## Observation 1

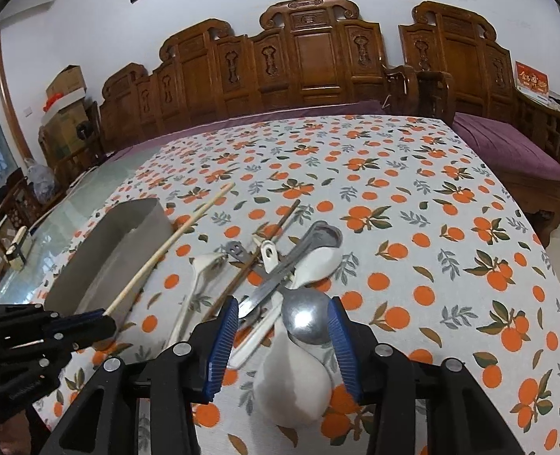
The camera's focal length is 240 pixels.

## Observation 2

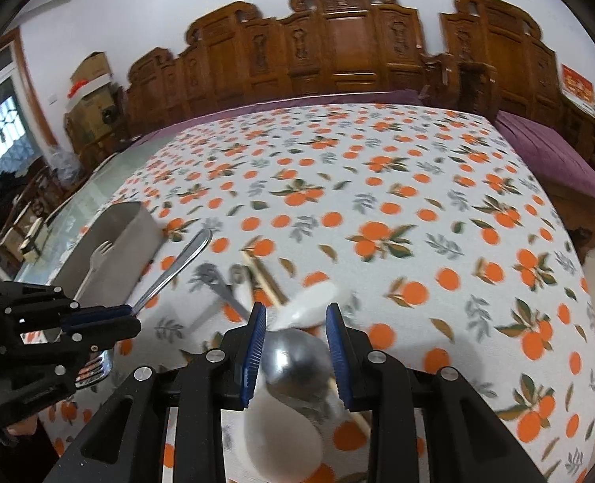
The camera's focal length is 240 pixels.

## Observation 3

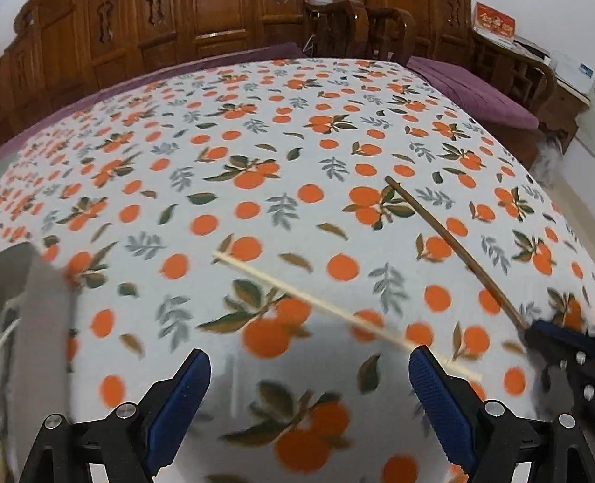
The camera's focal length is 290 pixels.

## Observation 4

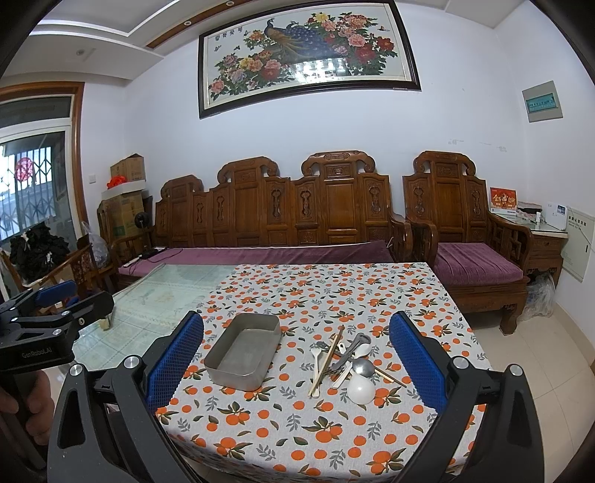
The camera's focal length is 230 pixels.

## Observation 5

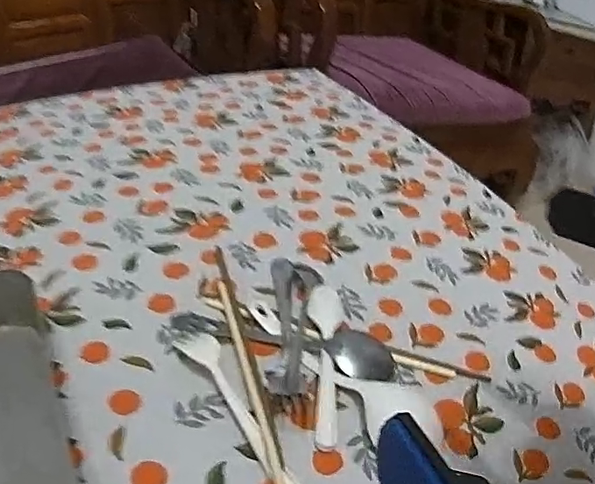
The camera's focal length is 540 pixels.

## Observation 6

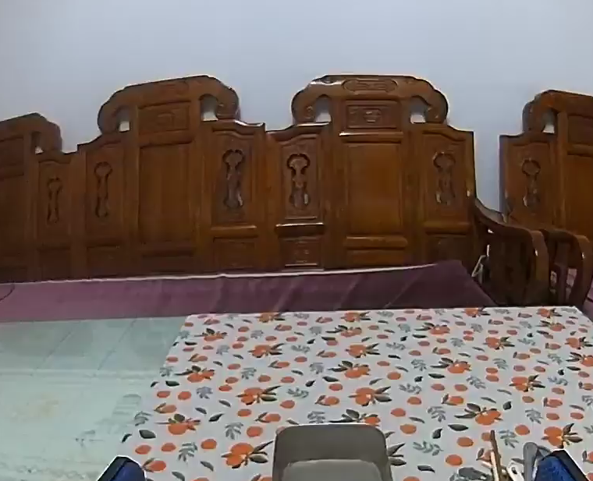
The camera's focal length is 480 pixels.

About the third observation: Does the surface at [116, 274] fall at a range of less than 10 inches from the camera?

Yes

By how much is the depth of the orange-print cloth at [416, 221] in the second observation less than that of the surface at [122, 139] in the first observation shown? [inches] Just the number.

52.7

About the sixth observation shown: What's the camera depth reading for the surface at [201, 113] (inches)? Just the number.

64.0

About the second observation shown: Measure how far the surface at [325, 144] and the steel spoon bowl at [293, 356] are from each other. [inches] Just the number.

12.7

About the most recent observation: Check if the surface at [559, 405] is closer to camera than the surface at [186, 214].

Yes

